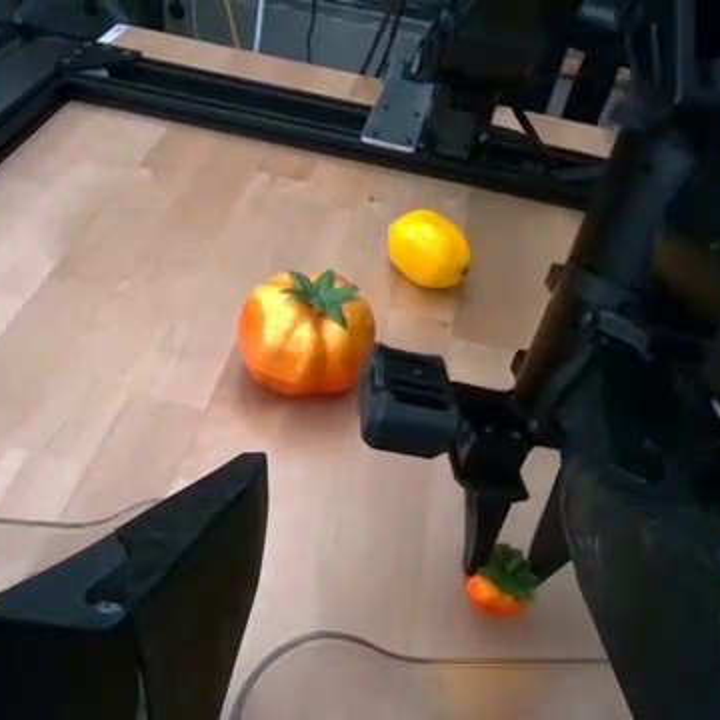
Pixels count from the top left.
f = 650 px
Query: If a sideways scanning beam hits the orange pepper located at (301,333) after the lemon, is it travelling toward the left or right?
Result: left
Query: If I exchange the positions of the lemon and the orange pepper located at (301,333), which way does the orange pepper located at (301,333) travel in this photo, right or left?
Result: right
